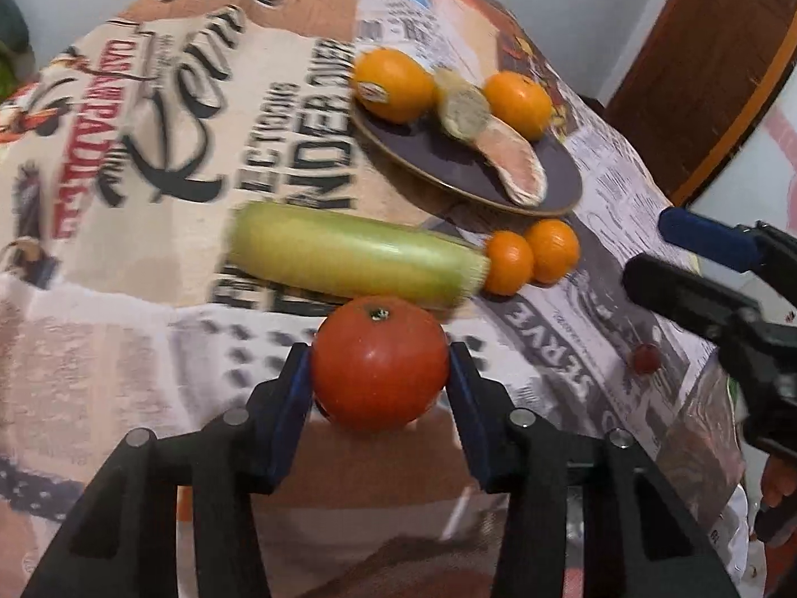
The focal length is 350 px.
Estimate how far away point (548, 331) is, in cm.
17.2
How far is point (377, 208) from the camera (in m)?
0.194
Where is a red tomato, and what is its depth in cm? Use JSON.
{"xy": [381, 351], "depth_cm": 10.1}
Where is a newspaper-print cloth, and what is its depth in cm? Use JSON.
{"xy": [92, 308], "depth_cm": 11.9}
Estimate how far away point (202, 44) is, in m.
0.228
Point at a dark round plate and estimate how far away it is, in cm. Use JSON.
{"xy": [419, 146], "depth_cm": 23.8}
